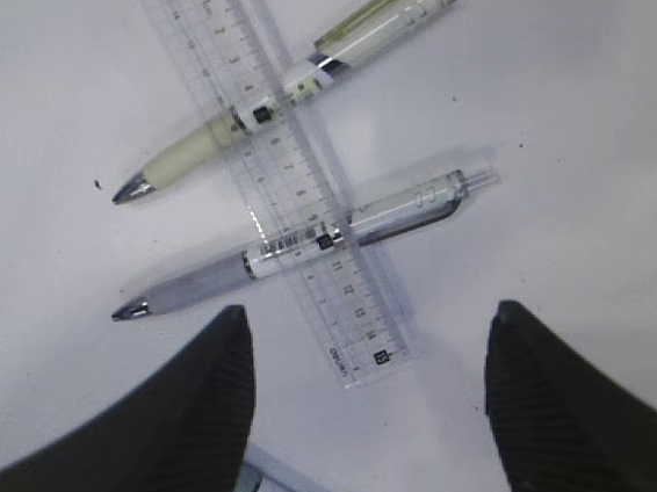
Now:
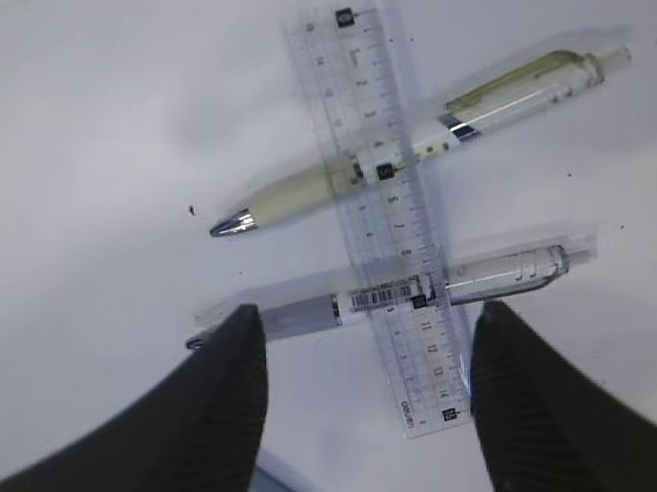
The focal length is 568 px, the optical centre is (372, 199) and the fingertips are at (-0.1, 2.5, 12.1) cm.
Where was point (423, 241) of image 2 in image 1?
[314, 180]
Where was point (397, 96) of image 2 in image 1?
[257, 39]
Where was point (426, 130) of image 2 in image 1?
[297, 71]
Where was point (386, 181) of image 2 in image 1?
[266, 124]
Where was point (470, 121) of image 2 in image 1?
[336, 54]
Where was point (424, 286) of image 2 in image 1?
[326, 225]
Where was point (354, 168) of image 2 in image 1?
[233, 116]
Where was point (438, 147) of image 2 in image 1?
[309, 85]
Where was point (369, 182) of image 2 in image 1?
[249, 128]
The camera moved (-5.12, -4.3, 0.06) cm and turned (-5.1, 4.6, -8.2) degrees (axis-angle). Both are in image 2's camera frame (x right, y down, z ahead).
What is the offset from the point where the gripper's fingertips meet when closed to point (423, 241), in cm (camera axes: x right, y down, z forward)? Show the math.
In image 1: (314, 180)
Lens distortion: small
With the camera's turn undone = (314, 180) rotated by (5.1, -4.6, 8.2) degrees = (274, 117)
Parallax in x = 274 − 423 = -149 px
Pixels from centre = 274 − 372 = -98 px
Depth = (focal length × move right − pixels from centre × move ahead) / parallax = (568 × (-5.12) − (-98) × 0.06) / (-149) = (-2908.16 − (-5.88)) / (-149) = -2902.28 / (-149) = 19.5 cm
Right of the camera = (x − centre x) × depth / focal length = (423 − 372) × 19.5 / 568 = 1.8 cm
Down from the camera = (y − centre y) × depth / focal length = (241 − 199) × 19.5 / 568 = 1.4 cm
Offset = (right, down, depth) − fingertips = (1.8, 1.4, 19.5) − (-0.1, 2.5, 12.1) = (1.9, -1.1, 7.4) cm
Between the fingers? no
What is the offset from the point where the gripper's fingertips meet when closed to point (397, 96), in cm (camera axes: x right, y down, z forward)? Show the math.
In image 1: (257, 39)
Lens distortion: small
With the camera's turn undone = (257, 39) rotated by (5.1, -4.6, 8.2) degrees = (234, -40)
Parallax in x = 234 − 397 = -163 px
Pixels from centre = 234 − 372 = -138 px
Depth = (focal length × move right − pixels from centre × move ahead) / parallax = (568 × (-5.12) − (-138) × 0.06) / (-163) = (-2908.16 − (-8.28)) / (-163) = -2899.88 / (-163) = 17.8 cm
Right of the camera = (x − centre x) × depth / focal length = (397 − 372) × 17.8 / 568 = 0.8 cm
Down from the camera = (y − centre y) × depth / focal length = (96 − 199) × 17.8 / 568 = -3.2 cm
Offset = (right, down, depth) − fingertips = (0.8, -3.2, 17.8) − (-0.1, 2.5, 12.1) = (0.9, -5.7, 5.7) cm
Between the fingers? no
